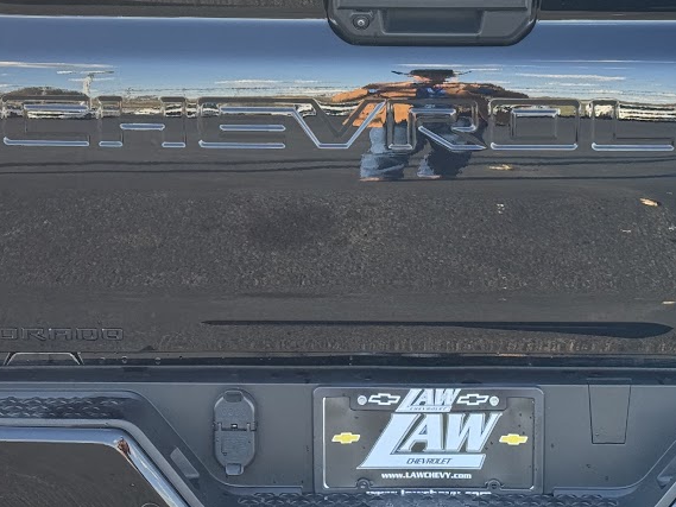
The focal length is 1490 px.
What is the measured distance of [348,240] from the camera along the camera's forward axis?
2.61 m

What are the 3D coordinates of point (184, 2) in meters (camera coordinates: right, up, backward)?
(-0.26, 0.43, -2.56)

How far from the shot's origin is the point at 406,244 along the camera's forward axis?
2.61 m

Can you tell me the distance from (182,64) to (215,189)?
0.22 m

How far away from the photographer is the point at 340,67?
8.36 ft

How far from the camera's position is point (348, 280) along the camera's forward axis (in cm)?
264

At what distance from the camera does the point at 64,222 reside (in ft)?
8.62

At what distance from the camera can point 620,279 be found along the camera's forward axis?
262cm

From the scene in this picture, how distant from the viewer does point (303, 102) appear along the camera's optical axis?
2.55 meters

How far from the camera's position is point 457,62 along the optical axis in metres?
2.55

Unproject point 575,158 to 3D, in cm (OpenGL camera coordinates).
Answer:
(41, 16, -256)

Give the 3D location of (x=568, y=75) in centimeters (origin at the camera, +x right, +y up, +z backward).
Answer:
(40, 31, -255)

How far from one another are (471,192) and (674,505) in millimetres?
652

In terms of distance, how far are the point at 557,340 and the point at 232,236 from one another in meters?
0.61

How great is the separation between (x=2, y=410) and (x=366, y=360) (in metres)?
0.65

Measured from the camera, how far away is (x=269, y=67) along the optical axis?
255 centimetres

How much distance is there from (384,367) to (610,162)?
55 cm

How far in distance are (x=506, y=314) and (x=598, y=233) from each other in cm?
22
